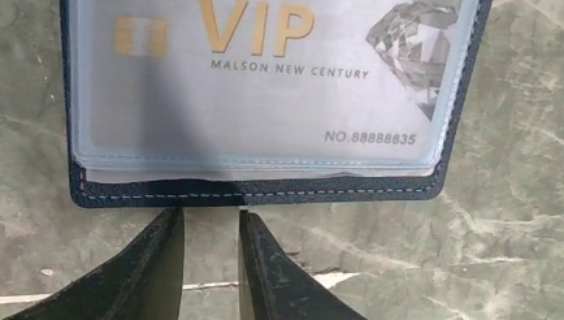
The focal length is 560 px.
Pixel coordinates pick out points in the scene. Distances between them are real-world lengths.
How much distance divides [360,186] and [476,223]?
4.7 centimetres

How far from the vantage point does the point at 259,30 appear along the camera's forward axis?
0.127 metres

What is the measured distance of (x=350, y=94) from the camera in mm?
140

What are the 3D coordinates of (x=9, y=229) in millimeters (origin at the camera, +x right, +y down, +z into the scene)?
(-73, 19, 144)

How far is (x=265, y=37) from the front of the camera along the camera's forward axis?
12.9cm

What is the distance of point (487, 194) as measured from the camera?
177 millimetres

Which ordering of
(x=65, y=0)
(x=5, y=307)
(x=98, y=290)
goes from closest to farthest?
(x=98, y=290) → (x=65, y=0) → (x=5, y=307)

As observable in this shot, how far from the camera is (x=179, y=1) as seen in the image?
0.121 meters

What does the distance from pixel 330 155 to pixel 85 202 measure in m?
0.065

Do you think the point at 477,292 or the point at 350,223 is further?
the point at 477,292

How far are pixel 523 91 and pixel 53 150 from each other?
0.130m

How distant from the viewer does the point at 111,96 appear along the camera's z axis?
12.5cm

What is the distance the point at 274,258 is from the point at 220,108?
1.66 inches

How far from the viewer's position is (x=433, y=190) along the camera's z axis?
166 mm

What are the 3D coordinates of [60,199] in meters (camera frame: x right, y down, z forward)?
(-0.059, 0.010, 0.144)

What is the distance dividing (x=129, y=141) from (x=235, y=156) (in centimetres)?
2.6

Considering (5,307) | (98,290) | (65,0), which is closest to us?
(98,290)

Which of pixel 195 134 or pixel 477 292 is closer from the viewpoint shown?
pixel 195 134

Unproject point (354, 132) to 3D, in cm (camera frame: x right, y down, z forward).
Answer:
(1.8, -0.7, 14.4)

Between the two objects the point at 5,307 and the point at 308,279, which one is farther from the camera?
the point at 5,307

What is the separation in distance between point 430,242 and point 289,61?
0.082 metres

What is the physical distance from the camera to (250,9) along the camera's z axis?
0.125 meters

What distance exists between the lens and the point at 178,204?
0.486ft
